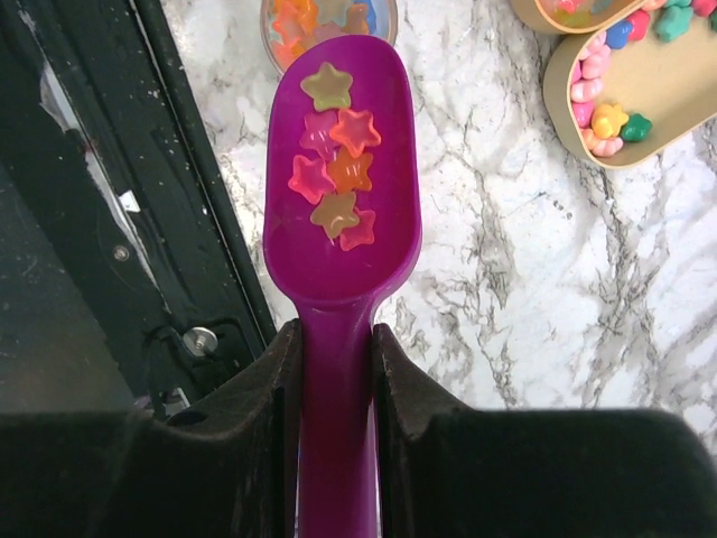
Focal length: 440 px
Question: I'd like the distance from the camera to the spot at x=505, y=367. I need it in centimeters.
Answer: 44.6 cm.

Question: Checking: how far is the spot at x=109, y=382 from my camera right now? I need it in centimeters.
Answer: 39.4 cm.

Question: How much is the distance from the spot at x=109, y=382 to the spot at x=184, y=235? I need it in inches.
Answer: 6.4 in.

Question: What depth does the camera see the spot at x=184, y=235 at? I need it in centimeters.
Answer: 34.9 cm.

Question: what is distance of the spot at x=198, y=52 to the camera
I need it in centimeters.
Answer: 29.5 cm.

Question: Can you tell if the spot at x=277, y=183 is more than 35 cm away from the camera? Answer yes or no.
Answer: No.

